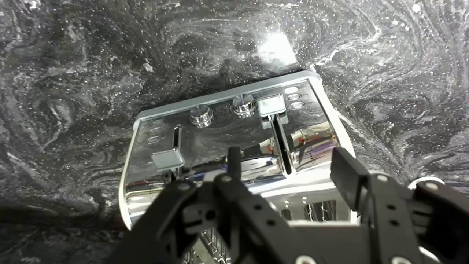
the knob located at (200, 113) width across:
0.03 m
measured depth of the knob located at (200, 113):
0.34 m
